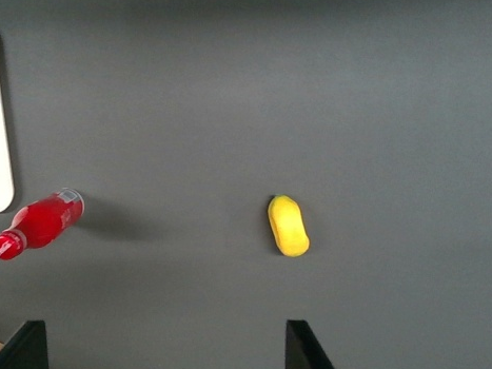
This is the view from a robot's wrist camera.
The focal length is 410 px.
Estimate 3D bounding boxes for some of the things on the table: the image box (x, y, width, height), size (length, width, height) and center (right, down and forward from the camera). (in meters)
1. yellow toy: [268, 195, 42, 62], [0.080, 0.042, 0.051], [0.054, 0.055, 0.572] m

